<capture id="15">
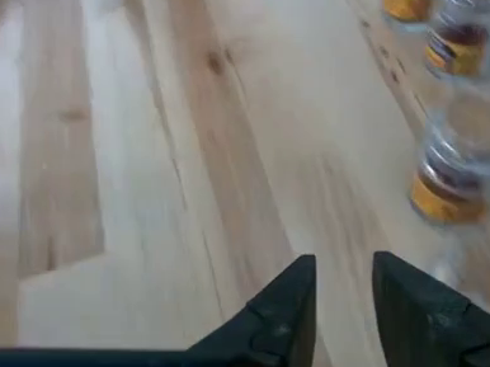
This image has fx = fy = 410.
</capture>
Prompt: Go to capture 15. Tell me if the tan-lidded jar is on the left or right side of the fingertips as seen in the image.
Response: Right.

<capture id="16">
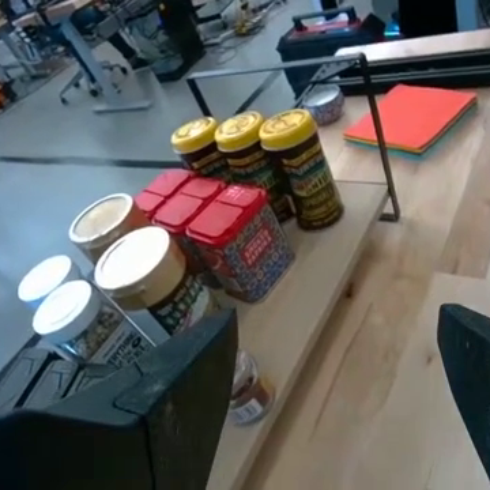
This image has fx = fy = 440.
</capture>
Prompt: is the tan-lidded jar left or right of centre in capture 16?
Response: Left.

